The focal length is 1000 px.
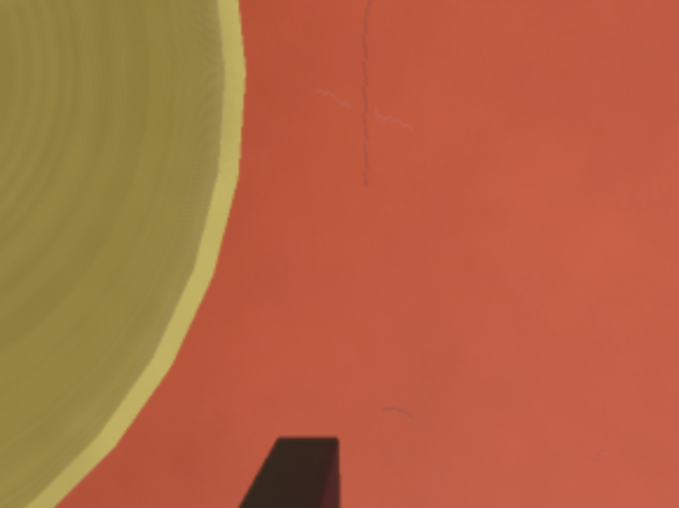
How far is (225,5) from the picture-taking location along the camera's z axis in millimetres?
149

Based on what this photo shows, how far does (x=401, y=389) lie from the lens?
0.224 metres

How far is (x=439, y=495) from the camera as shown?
0.229 m

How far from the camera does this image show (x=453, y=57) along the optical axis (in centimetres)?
20.8

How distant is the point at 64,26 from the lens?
0.205 m

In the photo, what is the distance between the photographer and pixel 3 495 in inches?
6.99
